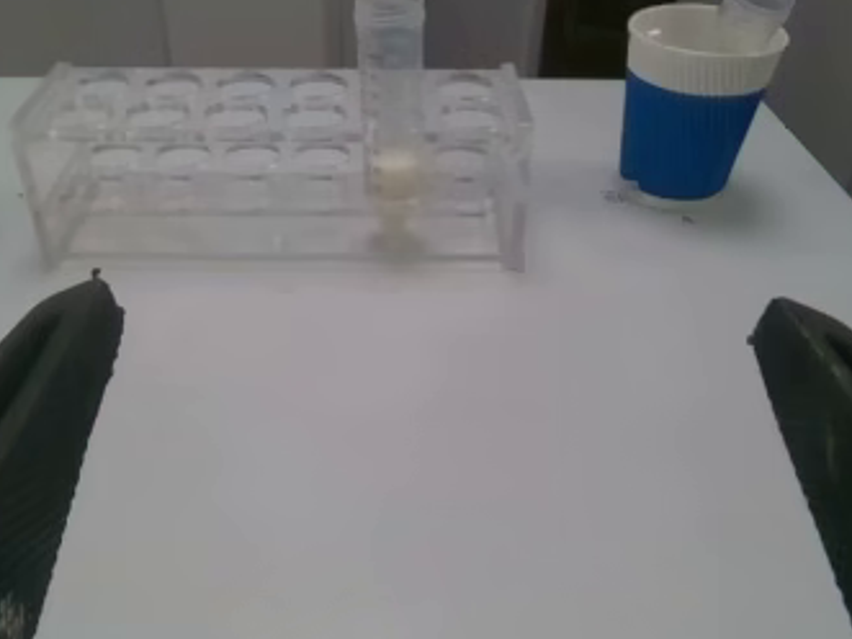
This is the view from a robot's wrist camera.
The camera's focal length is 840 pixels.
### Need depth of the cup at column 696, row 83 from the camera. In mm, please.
405mm.

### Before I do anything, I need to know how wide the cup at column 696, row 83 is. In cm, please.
6.3cm.

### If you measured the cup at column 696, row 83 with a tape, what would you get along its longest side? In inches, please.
4.1in.

